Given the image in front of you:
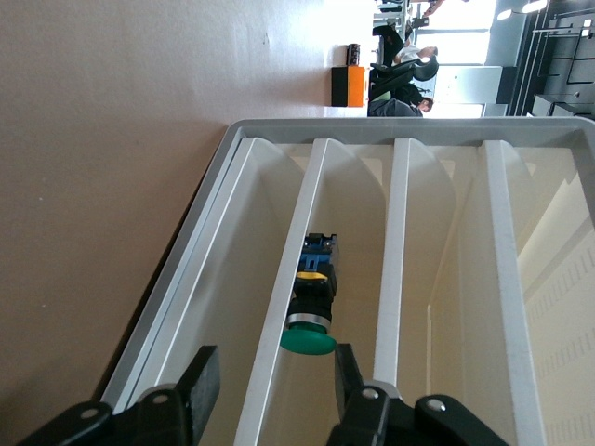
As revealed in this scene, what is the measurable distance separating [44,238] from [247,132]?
0.635ft

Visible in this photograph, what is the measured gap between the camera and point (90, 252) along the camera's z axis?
188 millimetres

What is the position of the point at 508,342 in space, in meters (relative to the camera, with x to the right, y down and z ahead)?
(0.110, 0.061, 0.190)

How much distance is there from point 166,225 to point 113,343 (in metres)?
0.082

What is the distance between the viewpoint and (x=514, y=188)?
292mm

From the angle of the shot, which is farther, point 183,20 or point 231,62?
point 231,62

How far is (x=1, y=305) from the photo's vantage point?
147 mm

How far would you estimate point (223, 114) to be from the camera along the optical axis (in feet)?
1.023

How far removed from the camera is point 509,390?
177 mm

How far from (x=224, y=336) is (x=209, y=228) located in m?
0.088

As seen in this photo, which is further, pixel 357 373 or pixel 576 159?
pixel 576 159

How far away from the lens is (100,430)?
0.335ft

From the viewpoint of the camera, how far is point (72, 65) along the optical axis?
168 mm

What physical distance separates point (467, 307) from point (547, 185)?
11.9 cm

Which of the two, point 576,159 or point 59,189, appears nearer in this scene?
point 59,189

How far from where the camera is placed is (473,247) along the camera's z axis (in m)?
0.276

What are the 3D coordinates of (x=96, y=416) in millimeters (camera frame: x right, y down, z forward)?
(-59, 55, 104)

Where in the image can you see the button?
[312,303]
